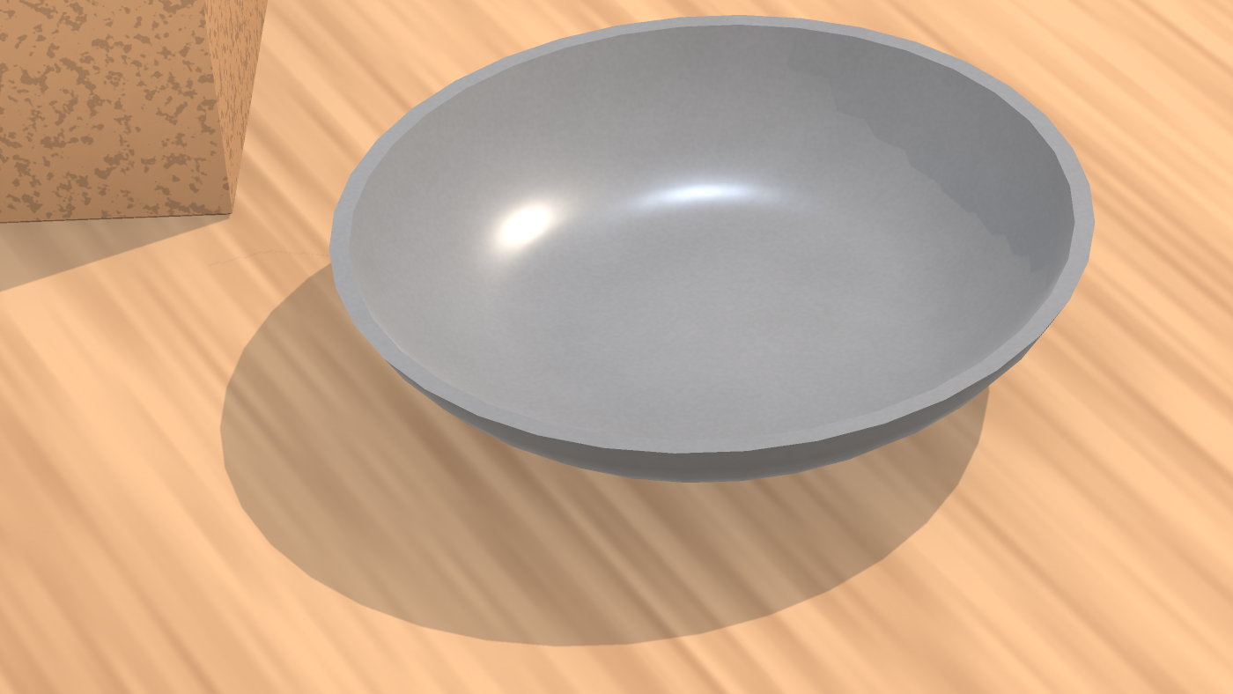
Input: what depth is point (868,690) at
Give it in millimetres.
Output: About 538 mm.
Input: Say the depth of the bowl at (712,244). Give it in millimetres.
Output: About 619 mm.
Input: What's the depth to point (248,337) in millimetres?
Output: About 613 mm.
